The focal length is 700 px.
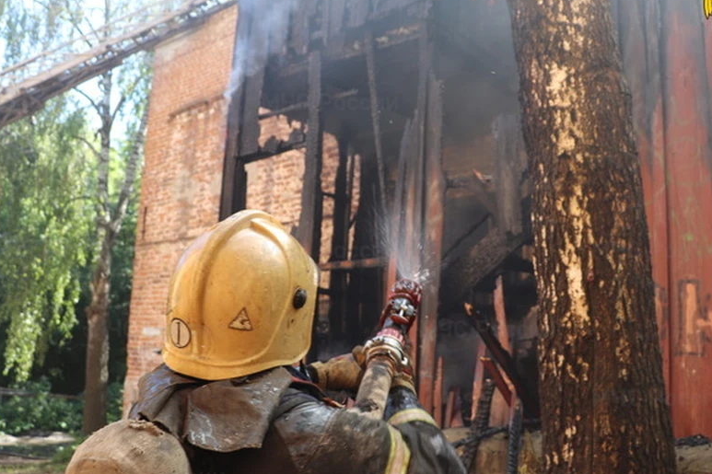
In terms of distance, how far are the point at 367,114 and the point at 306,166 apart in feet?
4.86

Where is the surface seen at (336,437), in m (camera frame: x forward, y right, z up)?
(1.75, -0.05, -0.50)

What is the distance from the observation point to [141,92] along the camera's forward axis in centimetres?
1541

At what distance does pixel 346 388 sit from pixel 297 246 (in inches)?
23.6

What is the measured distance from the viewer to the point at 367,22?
274 inches

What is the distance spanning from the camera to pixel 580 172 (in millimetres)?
2386

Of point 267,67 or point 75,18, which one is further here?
point 75,18

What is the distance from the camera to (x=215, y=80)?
12.4 metres

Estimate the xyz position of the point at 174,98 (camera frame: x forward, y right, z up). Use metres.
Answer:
(13.14, -3.44, 2.62)

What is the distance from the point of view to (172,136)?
42.6 ft

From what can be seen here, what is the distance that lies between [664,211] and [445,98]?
11.3 feet

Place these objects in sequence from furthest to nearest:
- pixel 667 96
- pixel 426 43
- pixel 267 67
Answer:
pixel 267 67
pixel 426 43
pixel 667 96

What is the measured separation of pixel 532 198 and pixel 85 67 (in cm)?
1285

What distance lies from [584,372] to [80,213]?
1479cm

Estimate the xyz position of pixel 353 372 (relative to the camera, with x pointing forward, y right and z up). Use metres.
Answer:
(2.35, -0.01, -0.45)

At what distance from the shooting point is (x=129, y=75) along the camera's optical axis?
50.1 ft

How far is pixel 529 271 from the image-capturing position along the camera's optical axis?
6884 mm

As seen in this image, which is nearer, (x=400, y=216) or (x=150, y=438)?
(x=150, y=438)

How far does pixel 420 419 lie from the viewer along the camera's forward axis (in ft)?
6.47

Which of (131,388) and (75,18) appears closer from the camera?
(131,388)

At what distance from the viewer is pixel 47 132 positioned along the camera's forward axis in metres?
14.8

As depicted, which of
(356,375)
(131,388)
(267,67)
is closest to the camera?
(356,375)

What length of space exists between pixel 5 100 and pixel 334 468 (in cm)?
1318
